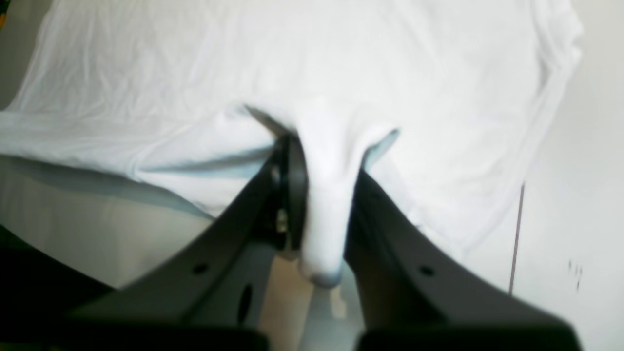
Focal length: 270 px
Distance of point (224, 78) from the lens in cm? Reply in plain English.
It's 27.0 centimetres away.
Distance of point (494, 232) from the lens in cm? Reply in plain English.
It's 18.8 centimetres away.
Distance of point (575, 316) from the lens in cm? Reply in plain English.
It's 16.7 centimetres away.
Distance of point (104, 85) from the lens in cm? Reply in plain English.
It's 31.9 centimetres away.
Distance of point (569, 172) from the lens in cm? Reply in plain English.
It's 17.9 centimetres away.
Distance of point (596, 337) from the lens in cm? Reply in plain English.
It's 16.3 centimetres away.
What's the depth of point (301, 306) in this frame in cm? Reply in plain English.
It's roughly 22.0 centimetres from the lens.
